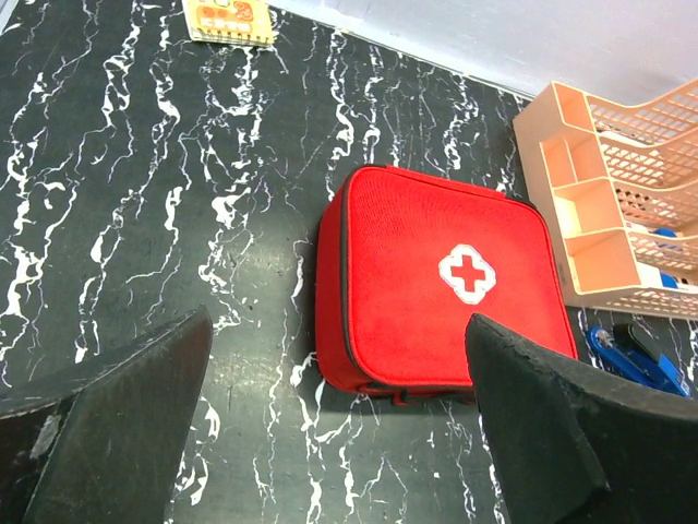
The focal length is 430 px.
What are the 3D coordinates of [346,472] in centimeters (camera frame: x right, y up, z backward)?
(0.5, -19.8, -40.7)

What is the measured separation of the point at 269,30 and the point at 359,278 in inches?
15.85

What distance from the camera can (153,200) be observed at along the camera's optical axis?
440 millimetres

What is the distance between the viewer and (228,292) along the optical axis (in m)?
0.432

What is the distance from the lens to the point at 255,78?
0.550 m

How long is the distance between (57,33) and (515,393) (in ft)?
1.944

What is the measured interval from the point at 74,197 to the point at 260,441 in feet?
0.967

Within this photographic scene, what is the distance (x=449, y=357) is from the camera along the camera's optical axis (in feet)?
1.248

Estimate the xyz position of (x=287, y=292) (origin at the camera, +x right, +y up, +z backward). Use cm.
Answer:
(-5.7, -2.9, -45.4)

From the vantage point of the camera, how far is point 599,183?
0.597 m

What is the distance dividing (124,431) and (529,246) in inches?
18.16

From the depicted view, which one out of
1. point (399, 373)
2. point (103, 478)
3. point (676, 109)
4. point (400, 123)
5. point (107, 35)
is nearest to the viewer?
point (103, 478)

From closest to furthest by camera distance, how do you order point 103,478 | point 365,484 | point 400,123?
1. point 103,478
2. point 365,484
3. point 400,123

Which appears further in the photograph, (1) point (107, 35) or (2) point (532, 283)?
(1) point (107, 35)

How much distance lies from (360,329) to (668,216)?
2.012 feet

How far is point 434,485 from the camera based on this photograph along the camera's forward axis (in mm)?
432

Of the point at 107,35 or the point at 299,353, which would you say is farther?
the point at 107,35

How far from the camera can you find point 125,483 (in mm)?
92

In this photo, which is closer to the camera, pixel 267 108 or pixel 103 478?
pixel 103 478

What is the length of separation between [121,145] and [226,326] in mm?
225

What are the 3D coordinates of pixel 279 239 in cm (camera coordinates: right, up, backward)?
(-6.8, 2.8, -47.4)

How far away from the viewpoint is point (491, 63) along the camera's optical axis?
0.722 m

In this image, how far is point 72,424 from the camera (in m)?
0.074
